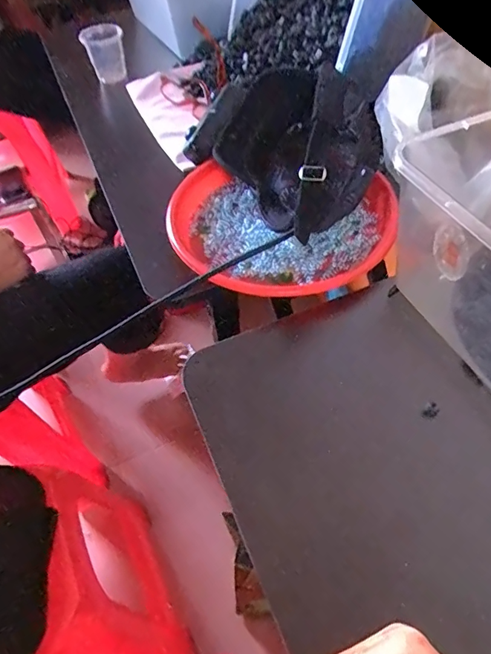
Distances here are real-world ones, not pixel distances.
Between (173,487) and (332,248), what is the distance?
982 millimetres

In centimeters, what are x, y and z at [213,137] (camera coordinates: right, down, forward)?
(-3.9, -23.1, 55.9)

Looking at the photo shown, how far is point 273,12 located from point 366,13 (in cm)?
23.2

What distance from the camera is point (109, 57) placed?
77.6cm

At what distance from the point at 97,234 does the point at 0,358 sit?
3.792 ft

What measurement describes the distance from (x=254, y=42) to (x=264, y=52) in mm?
45

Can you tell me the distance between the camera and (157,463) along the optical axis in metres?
1.235

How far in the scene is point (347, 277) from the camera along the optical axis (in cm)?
43.5

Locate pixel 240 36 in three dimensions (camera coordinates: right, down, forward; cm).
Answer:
(-0.8, -46.9, 73.8)

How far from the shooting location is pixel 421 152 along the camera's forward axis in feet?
1.593

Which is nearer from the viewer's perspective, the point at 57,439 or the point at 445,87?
the point at 445,87

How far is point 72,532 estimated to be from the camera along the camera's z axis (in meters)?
0.659

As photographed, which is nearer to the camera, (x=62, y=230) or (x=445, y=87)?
(x=445, y=87)

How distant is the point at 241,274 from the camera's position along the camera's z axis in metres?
0.465

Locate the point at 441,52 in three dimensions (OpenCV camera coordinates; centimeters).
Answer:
(23.2, -32.5, 54.3)

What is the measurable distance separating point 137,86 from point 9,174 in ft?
3.303

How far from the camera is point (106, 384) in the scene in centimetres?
124.4

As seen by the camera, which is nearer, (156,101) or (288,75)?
(288,75)

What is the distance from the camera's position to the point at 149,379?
4.224 feet

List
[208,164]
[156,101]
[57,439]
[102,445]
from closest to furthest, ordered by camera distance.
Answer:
[208,164] → [156,101] → [57,439] → [102,445]

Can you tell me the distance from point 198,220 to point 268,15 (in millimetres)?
416

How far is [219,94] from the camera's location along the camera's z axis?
0.582m

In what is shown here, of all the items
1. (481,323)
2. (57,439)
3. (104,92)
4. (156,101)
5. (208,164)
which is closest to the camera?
(481,323)
